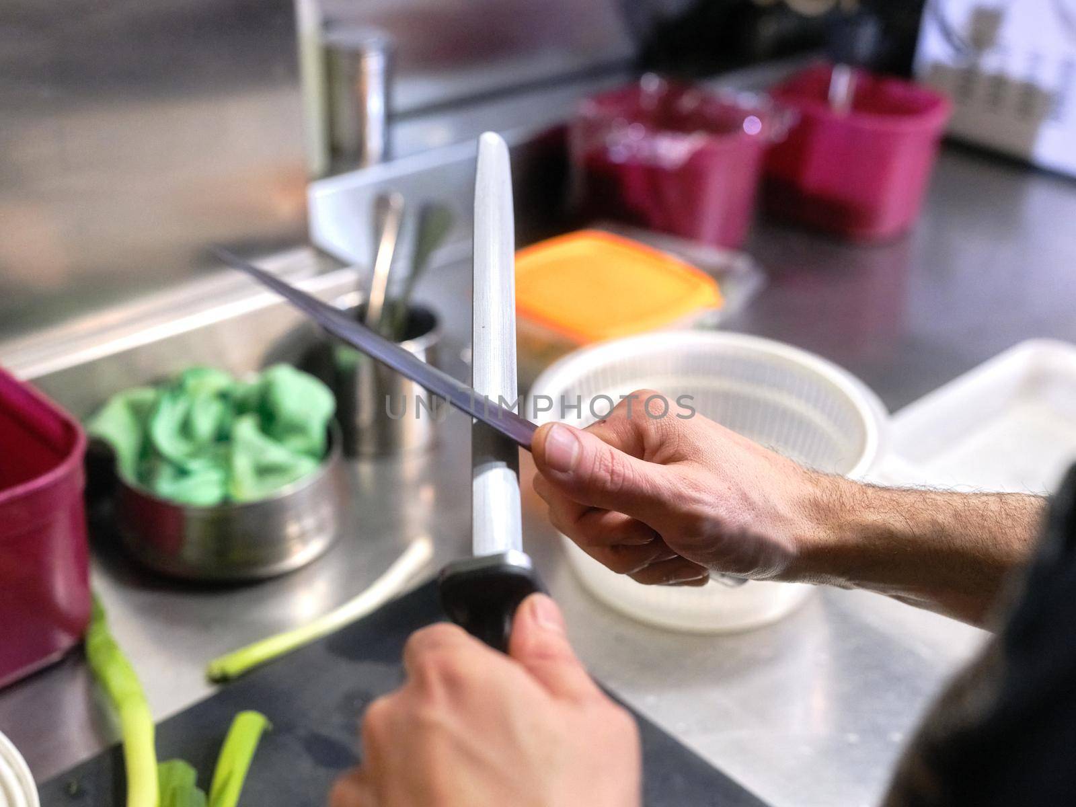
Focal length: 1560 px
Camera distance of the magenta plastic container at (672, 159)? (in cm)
Estimated at 122.7 centimeters.
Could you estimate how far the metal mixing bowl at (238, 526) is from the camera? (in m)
Roughly 0.891 meters from the viewpoint.
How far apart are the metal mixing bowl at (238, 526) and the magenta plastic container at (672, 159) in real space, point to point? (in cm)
My estimate is 50.8 centimeters.
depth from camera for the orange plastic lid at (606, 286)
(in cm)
111.9 centimeters, roughly.
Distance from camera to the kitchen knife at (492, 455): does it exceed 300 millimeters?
Yes.
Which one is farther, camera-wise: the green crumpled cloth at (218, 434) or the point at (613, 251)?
That's the point at (613, 251).
